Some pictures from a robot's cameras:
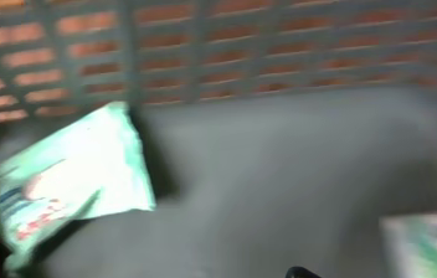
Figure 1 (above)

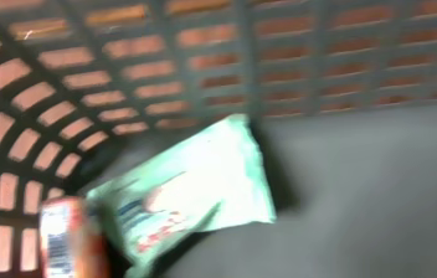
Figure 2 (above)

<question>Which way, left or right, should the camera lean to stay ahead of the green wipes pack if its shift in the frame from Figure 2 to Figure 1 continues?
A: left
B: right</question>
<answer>A</answer>
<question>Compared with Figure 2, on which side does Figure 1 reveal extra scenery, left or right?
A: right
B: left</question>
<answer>A</answer>
